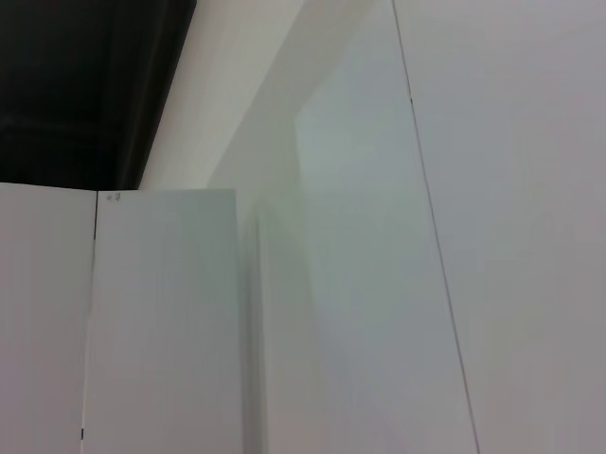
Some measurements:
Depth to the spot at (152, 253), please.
149.5 cm
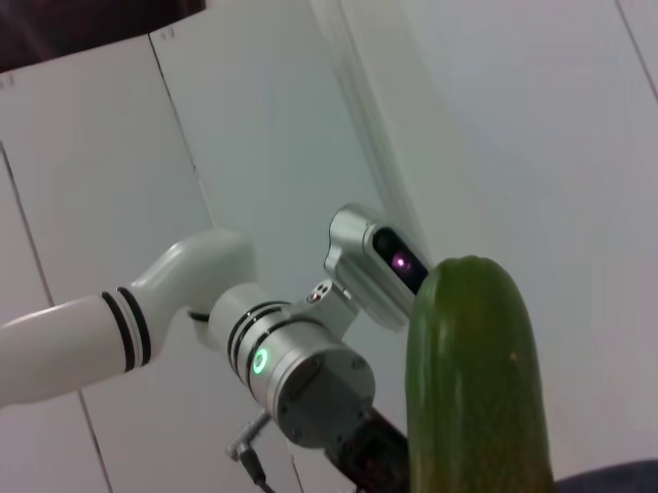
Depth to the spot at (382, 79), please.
106.7 cm
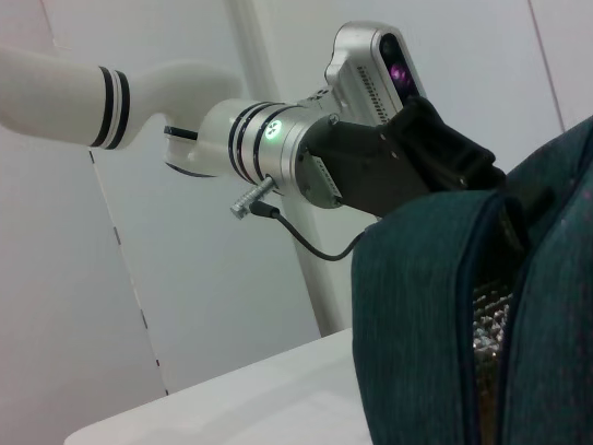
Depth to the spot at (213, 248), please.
149.3 cm
